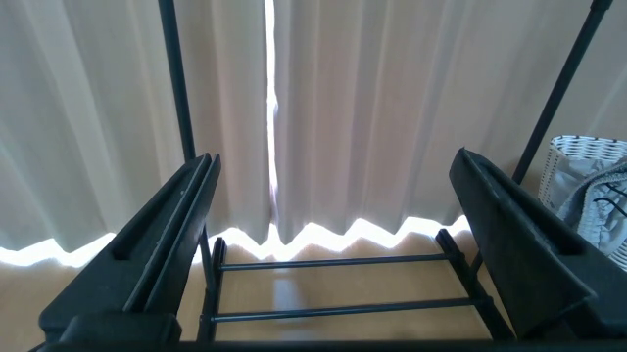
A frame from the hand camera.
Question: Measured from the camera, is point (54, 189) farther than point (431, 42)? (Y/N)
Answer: Y

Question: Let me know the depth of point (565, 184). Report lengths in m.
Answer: I'd estimate 0.612 meters.

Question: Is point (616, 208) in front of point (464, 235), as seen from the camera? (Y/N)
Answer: Y

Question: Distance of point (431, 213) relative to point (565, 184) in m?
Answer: It's about 0.485 meters.

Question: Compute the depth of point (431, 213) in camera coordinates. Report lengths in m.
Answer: Estimated at 1.075 meters.

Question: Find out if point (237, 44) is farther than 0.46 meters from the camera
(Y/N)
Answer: Y

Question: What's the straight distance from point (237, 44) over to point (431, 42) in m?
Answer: Looks like 0.440 meters.

